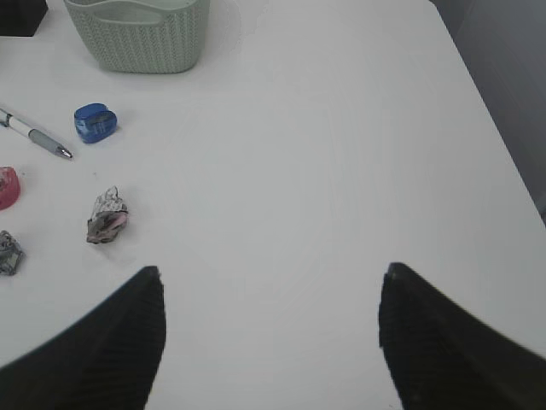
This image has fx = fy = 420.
> If every pixel's y were replaced by height minus y, which side would the basket located at <145, 36> land on, right or left?
left
> Would taping a card over the left half of the image leave the blue sharpener mostly uncovered?
no
> Seen from the camera, would moving rightward make the gripper's sideways miss of the blue sharpener worse?
yes
